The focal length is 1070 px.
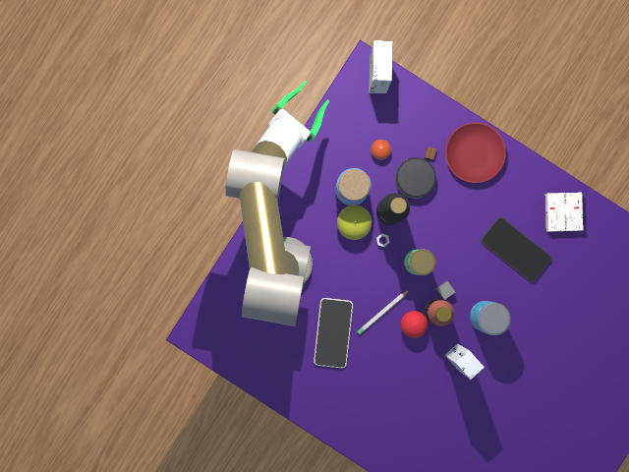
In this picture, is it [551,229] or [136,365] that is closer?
[551,229]

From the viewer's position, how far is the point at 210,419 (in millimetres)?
2985

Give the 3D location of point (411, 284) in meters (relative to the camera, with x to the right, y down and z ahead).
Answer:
(0.206, 0.104, 2.277)

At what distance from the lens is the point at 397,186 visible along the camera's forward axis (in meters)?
2.26

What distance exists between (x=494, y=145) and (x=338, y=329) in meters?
0.51

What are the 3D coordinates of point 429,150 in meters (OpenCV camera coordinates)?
(0.245, -0.181, 2.271)

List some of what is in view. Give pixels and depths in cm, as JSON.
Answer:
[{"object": "box", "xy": [464, 361], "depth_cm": 209.4}, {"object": "ball", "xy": [380, 149], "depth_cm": 224.1}]

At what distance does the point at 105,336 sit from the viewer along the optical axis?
2.99 metres

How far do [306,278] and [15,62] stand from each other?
1.27m

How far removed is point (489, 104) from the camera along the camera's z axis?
9.864ft

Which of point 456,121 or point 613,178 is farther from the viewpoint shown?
point 613,178

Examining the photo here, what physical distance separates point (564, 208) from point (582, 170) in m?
0.79

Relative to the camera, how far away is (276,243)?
1.86 meters

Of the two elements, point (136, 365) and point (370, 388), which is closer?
point (370, 388)

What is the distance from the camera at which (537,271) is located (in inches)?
89.32

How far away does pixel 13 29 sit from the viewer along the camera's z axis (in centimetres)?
301.3

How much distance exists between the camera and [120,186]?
3002mm

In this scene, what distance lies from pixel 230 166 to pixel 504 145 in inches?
25.96
